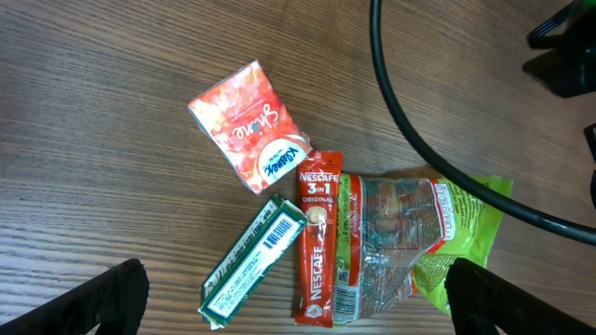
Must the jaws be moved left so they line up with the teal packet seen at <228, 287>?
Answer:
yes
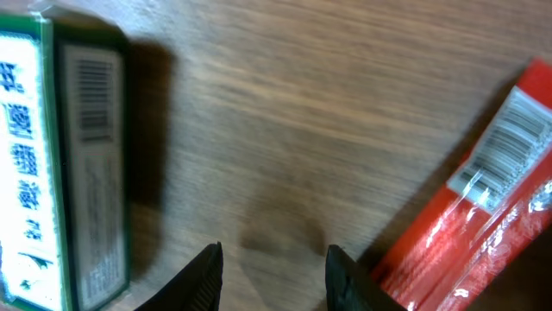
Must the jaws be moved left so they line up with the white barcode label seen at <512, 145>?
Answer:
no
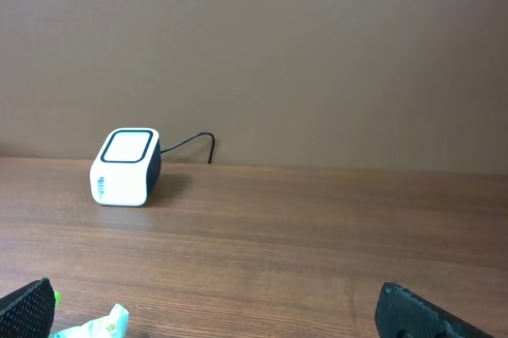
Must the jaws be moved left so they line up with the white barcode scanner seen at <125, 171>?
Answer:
yes
